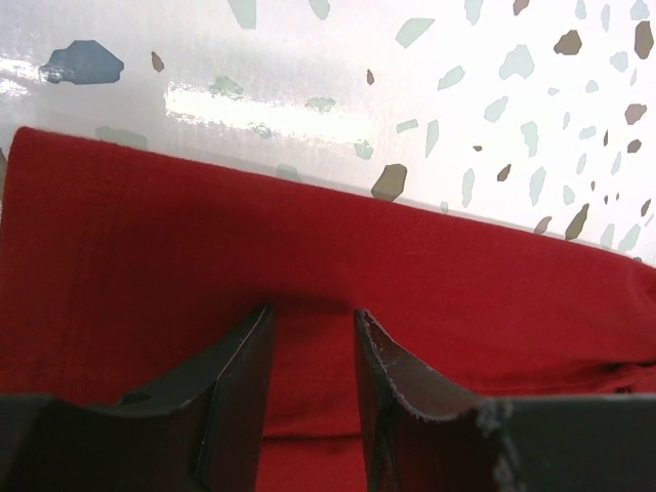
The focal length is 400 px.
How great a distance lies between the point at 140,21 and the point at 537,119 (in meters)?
0.174

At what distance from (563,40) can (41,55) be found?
0.681ft

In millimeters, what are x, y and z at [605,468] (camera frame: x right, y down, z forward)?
(21, 17, 30)

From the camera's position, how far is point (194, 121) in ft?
0.407

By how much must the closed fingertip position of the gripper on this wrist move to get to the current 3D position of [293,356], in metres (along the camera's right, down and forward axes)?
(-0.009, 0.020, 0.019)

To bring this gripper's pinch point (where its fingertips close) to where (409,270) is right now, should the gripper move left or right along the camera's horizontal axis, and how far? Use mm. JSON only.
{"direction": "right", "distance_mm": 41}

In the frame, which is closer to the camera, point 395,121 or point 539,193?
point 395,121

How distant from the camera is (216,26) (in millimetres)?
119

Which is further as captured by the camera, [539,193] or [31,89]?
[539,193]

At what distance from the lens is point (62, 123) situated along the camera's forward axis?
0.109m

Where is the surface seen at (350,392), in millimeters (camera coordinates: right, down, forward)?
(7, 67, 188)

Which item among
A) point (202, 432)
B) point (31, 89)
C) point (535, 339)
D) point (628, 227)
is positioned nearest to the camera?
point (202, 432)

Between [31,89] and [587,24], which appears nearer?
[31,89]

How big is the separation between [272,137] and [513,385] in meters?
0.214

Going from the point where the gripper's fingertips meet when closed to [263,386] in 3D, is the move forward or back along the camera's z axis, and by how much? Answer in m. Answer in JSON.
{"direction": "back", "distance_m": 0.027}

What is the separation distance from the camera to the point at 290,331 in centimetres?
16.2

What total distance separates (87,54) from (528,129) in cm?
18.3

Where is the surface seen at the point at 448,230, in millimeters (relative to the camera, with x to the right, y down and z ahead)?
(52, -9, 183)

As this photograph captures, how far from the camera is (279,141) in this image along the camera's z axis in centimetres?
13.8

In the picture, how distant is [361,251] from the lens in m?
0.163

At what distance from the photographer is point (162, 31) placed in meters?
0.113

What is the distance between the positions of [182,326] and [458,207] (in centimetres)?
12.9

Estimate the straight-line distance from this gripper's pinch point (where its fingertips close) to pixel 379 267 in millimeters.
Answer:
38

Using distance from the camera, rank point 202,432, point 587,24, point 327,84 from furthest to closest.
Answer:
point 587,24
point 327,84
point 202,432

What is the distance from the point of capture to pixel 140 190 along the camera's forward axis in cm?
11.9

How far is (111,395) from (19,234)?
0.200 ft

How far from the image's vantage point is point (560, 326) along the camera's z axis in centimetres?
24.5
